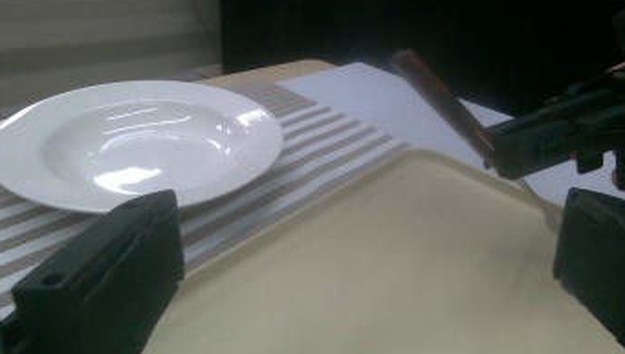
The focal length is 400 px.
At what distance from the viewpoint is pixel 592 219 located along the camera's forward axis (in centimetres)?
7.6

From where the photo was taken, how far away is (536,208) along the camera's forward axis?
1.126 ft

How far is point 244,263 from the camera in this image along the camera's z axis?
0.826 feet

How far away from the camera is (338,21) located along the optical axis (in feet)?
3.840

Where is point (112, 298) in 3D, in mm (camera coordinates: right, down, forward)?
(-32, 20, 65)

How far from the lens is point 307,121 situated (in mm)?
446

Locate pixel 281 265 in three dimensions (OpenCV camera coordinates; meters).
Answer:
(-0.020, 0.057, 0.256)

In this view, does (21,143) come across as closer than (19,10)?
Yes

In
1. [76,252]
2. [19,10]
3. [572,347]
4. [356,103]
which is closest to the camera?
[76,252]

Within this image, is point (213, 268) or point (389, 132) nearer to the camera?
point (213, 268)

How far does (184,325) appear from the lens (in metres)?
0.211

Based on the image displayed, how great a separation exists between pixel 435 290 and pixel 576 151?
117 mm

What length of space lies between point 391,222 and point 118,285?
0.846 feet

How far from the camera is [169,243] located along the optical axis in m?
0.085

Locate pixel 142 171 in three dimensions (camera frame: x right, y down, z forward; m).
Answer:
(-0.136, -0.004, 0.321)

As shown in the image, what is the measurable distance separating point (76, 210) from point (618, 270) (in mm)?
254

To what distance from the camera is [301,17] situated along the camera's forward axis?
125.9cm

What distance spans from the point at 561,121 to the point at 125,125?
340 millimetres

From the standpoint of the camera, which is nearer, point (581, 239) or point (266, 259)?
point (581, 239)

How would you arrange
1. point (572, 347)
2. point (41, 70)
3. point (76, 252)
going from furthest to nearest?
point (41, 70), point (572, 347), point (76, 252)

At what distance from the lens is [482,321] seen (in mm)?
236

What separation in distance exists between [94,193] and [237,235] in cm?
9.9

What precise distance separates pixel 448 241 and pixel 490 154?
10.6 cm
